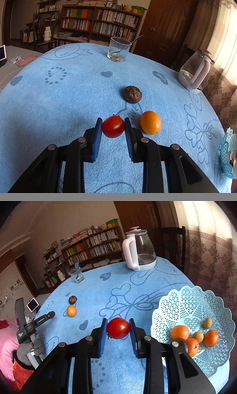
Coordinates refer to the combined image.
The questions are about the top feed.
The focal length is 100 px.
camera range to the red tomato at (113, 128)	0.107 metres
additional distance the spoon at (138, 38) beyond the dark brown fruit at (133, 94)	0.072 metres
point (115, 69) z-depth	0.295 metres
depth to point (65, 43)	1.750 metres
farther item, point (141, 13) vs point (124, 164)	Point (141, 13)
